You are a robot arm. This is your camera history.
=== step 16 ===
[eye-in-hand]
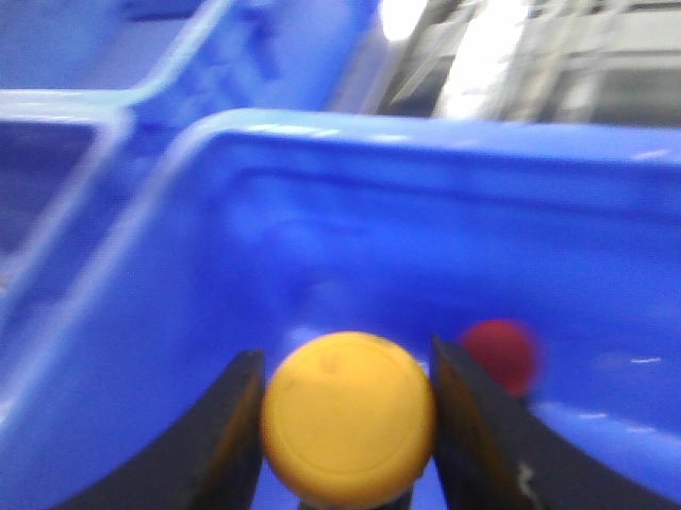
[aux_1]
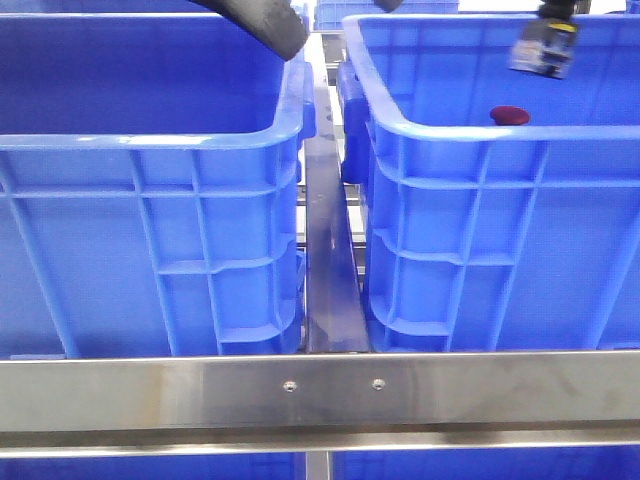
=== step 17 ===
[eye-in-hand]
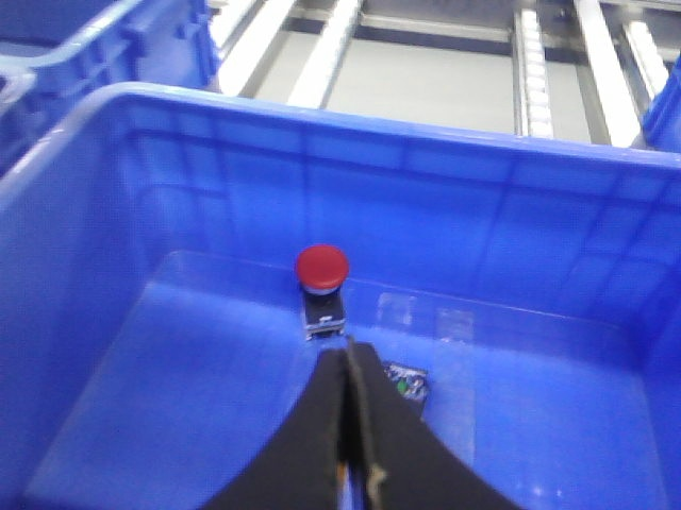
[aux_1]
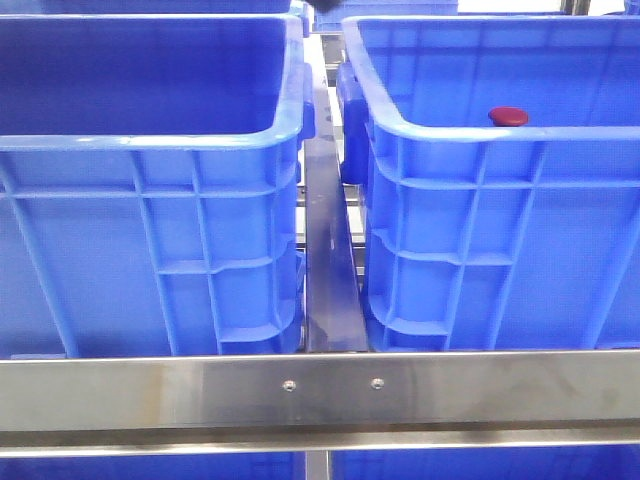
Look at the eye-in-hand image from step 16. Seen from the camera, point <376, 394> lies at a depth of 9.8 cm.
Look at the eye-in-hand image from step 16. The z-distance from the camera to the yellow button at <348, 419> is 9.6 cm.
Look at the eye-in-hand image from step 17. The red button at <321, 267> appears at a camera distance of 34.8 cm.
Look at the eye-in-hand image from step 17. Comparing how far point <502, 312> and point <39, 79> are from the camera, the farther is point <502, 312>.
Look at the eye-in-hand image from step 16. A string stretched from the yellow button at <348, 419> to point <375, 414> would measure 0.5 cm.
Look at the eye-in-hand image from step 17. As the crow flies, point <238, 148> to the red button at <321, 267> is 9.9 cm.
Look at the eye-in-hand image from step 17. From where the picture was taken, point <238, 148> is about 35.5 cm away.
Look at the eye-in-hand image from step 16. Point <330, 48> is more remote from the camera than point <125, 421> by 20.7 cm.
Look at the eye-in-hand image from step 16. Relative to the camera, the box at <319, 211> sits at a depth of 26.7 cm.
